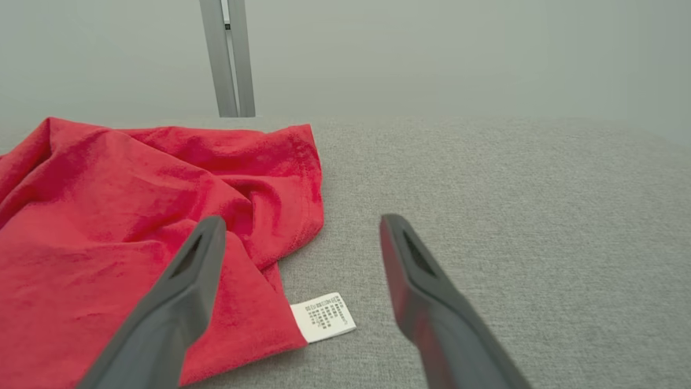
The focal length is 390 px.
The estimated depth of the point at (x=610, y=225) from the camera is 30.5 cm.
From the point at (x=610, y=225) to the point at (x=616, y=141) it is 18.0 cm.
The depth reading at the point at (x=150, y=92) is 74.3 cm.
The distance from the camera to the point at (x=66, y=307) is 17.3 cm.
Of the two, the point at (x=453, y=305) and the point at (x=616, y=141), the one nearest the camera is the point at (x=453, y=305).
